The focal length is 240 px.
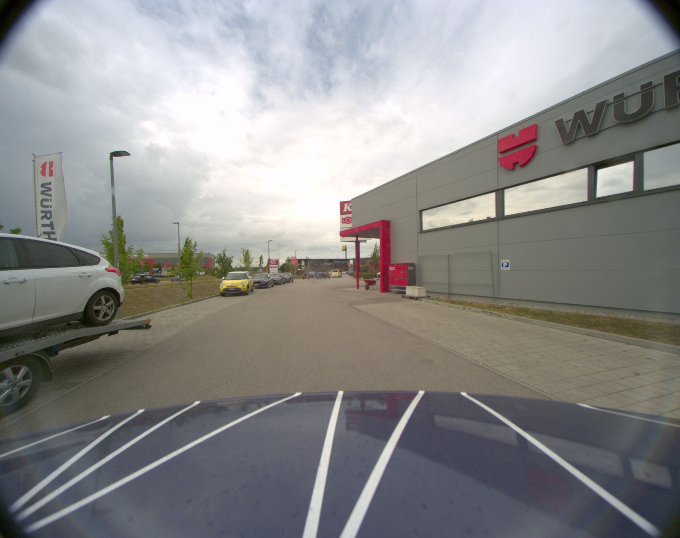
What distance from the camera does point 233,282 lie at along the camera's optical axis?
16.0m

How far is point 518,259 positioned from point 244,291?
15018 millimetres

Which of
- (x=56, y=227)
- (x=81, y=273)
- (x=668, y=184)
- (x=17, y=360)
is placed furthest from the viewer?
(x=56, y=227)

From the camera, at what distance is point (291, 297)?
14.9 m

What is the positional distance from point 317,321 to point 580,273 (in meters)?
8.24

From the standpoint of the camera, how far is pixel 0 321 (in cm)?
277

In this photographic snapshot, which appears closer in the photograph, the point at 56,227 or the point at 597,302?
the point at 597,302

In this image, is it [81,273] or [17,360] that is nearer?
[17,360]

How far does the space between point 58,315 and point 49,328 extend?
19 cm

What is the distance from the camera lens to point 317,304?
1152cm

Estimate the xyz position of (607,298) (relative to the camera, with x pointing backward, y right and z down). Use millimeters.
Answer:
(-6821, 7597, 762)

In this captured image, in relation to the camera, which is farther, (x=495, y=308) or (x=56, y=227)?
(x=56, y=227)

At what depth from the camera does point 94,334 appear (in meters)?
4.03

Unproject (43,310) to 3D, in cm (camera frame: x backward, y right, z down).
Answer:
(-323, -403, 53)

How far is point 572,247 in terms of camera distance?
7431 mm

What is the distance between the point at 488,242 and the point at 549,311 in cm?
315

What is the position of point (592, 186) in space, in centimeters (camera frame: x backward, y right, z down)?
(-710, 746, -254)

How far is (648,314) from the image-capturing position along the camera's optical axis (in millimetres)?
6195

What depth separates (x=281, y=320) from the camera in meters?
8.13

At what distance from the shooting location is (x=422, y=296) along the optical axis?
10868 millimetres

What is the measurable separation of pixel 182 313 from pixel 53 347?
25.3ft

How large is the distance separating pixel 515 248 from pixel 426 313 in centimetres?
412

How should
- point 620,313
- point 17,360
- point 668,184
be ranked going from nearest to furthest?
point 17,360, point 668,184, point 620,313
